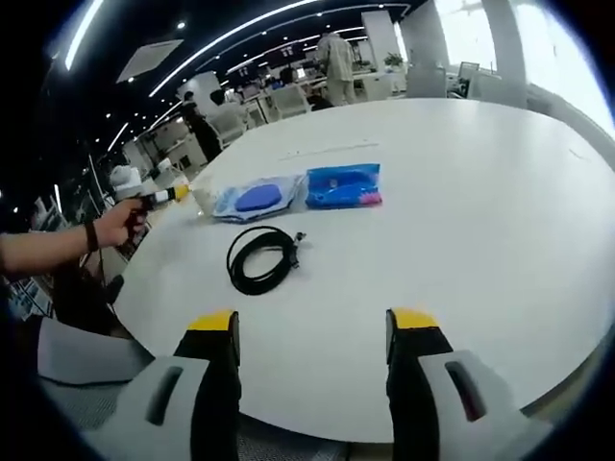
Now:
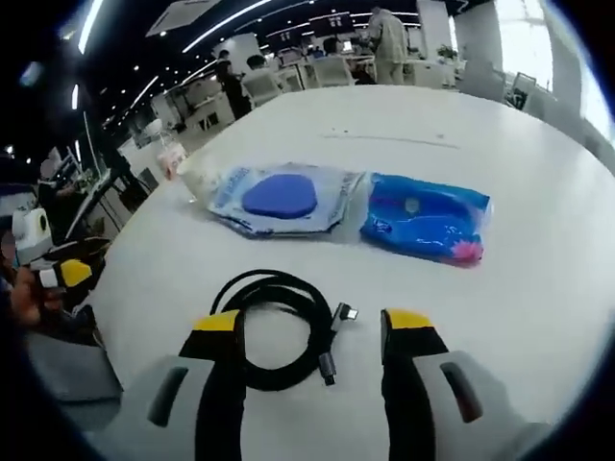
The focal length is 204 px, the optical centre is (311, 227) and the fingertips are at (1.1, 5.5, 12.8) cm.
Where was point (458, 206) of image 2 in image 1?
[361, 175]
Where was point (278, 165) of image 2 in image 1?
[254, 181]
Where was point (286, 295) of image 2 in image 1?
[267, 241]
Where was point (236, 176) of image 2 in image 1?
[228, 192]
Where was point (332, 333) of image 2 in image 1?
[295, 247]
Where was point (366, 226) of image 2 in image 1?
[308, 199]
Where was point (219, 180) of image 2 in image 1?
[218, 195]
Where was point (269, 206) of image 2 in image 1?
[252, 204]
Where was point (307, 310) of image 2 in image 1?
[280, 243]
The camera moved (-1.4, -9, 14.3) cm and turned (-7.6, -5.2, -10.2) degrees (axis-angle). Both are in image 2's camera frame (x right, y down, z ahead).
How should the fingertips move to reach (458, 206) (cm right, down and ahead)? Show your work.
Match in image 1: (361, 175)
Lens distortion: too large to triangulate
Estimated depth ≈ 16.3 cm
Right of the camera ≈ 14.7 cm
Down from the camera ≈ -2.1 cm
Offset = (right, down, depth) − fingertips = (14.7, -2.1, 16.3) − (1.1, 5.5, 12.8) = (13.6, -7.6, 3.5) cm
Between the fingers? no
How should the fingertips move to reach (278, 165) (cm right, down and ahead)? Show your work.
Match in image 1: (254, 181)
Lens distortion: too large to triangulate
Estimated depth ≈ 30.9 cm
Right of the camera ≈ -5.2 cm
Down from the camera ≈ -9.8 cm
Offset = (right, down, depth) − fingertips = (-5.2, -9.8, 30.9) − (1.1, 5.5, 12.8) = (-6.3, -15.3, 18.1) cm
Between the fingers? no
